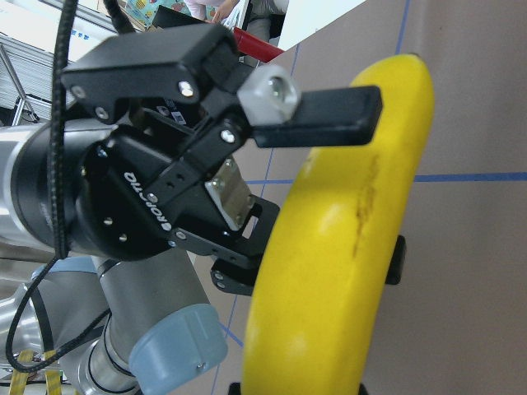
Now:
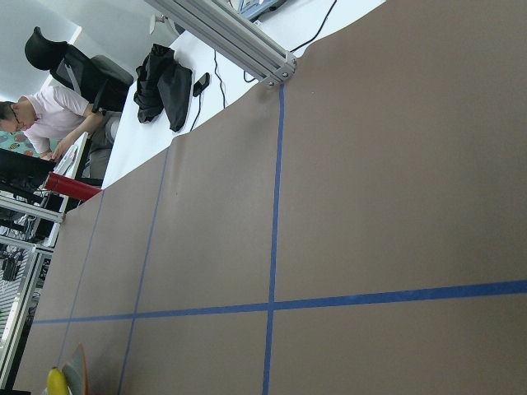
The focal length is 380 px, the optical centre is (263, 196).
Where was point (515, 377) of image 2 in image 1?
out of view
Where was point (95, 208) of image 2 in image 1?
[287, 65]
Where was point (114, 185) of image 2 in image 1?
[317, 35]
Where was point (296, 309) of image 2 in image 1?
out of view
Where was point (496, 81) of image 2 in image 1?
out of view
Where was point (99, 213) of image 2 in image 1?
[294, 70]
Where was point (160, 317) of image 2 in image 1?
[422, 182]
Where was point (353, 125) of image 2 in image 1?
out of view
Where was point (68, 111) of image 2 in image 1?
out of view
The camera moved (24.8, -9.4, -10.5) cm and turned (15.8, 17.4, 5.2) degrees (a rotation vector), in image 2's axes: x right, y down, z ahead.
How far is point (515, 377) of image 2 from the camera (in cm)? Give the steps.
In image 1: out of view, so can't triangulate
Estimated depth ~ 28.3 cm
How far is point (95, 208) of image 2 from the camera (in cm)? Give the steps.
In image 1: (287, 65)
Lens distortion: small
With the camera's turn undone = (287, 65) rotated by (-15.8, -17.4, -5.2) degrees = (164, 177)
Shift in x = 164 - 95 = 69 px
Pixels from centre = 164 - 263 = -99 px
Depth = (focal length * move right - pixels from centre * move ahead) / shift = (380 * 24.8 - (-99) * (-10.5)) / 69 = (9424 - 1039.5) / 69 = 8384.5 / 69 = 121.5 cm
